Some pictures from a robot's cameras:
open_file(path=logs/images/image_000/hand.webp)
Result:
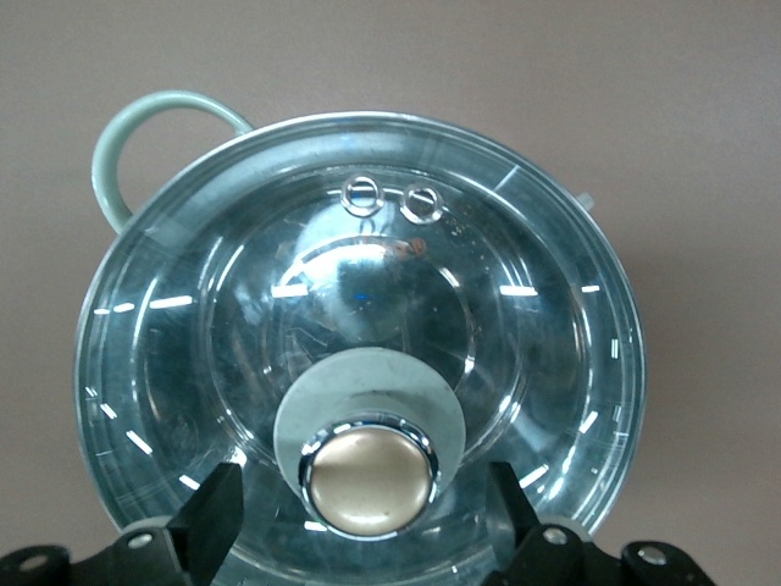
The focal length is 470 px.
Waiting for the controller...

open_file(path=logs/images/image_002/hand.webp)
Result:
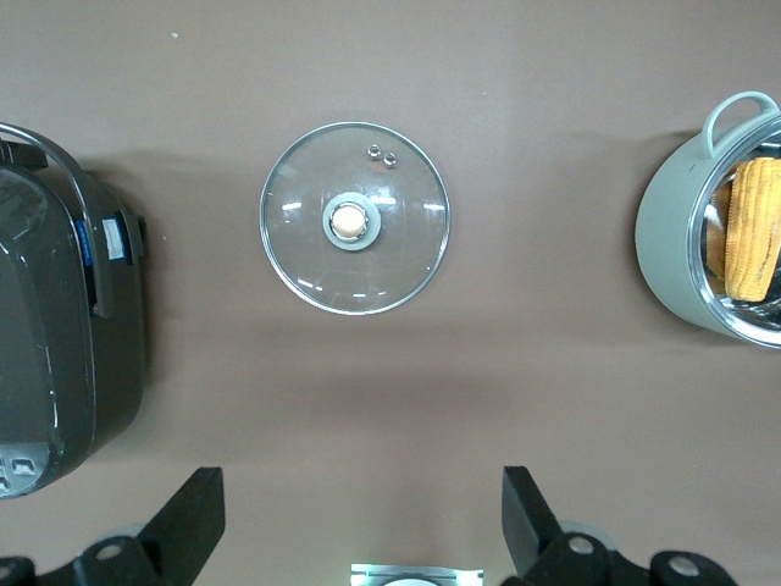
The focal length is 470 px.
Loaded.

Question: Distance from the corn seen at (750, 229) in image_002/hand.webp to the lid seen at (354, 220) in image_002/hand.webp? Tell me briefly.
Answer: 16.8 inches or so.

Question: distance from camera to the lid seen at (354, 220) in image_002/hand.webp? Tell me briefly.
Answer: Around 21.2 inches.

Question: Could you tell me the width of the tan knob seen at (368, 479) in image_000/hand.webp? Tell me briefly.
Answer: Just about 1.6 inches.

